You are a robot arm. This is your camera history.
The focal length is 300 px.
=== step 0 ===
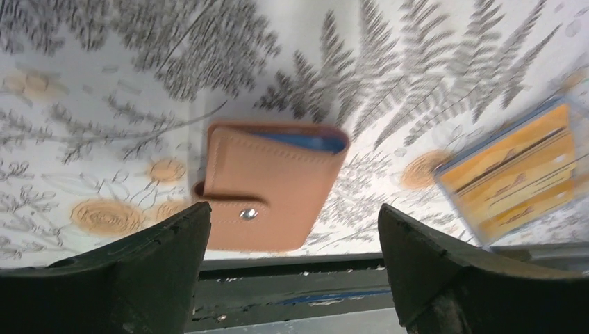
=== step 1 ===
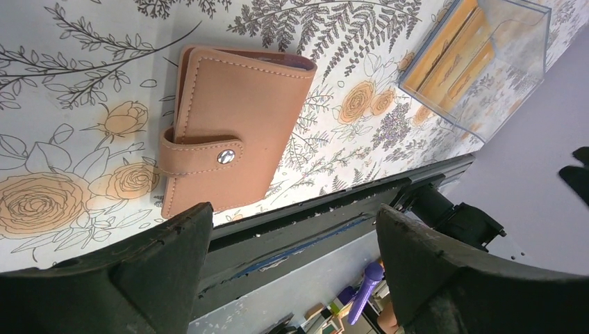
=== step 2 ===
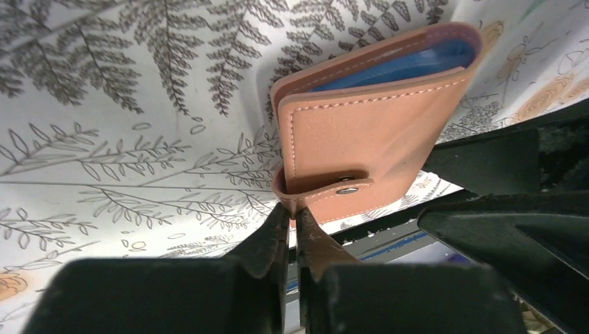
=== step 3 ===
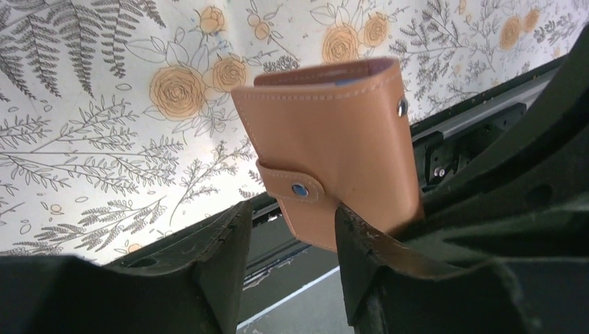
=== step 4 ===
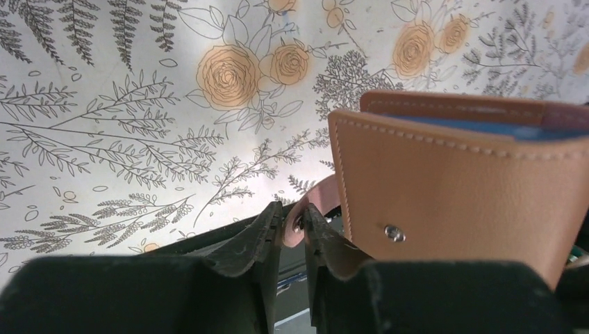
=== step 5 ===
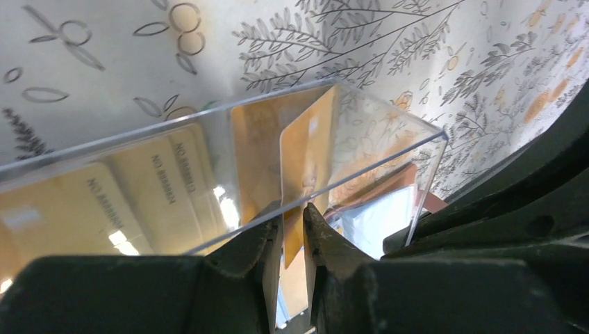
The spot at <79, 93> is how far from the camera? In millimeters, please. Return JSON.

{"value_mm": 92}

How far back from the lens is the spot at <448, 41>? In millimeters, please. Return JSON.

{"value_mm": 179}

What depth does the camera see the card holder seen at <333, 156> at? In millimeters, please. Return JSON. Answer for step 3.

{"value_mm": 126}

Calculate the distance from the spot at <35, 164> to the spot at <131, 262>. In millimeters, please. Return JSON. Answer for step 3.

{"value_mm": 109}

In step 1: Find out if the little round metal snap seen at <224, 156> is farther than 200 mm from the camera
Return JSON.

{"value": false}

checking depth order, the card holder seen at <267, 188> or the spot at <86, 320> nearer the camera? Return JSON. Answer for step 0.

{"value": "spot at <86, 320>"}

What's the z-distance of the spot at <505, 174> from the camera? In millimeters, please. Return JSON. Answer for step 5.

{"value_mm": 120}

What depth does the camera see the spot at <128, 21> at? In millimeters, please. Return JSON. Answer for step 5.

{"value_mm": 89}

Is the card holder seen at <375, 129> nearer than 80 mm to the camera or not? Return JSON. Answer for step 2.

{"value": false}

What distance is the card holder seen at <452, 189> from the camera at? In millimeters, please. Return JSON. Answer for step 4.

{"value_mm": 91}

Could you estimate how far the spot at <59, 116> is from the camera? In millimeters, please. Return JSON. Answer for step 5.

{"value_mm": 93}

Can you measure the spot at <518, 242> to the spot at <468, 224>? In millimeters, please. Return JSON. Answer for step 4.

{"value_mm": 14}

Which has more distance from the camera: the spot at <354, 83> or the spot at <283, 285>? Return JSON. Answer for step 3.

{"value": "spot at <283, 285>"}

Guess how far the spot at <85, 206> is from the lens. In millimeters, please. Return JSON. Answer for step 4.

{"value_mm": 187}

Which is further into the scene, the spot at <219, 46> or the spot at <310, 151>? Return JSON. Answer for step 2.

{"value": "spot at <310, 151>"}

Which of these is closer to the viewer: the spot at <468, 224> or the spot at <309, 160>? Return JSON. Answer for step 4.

{"value": "spot at <468, 224>"}

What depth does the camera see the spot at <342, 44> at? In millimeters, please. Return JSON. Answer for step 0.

{"value_mm": 134}

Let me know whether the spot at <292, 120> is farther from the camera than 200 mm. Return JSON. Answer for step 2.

{"value": false}

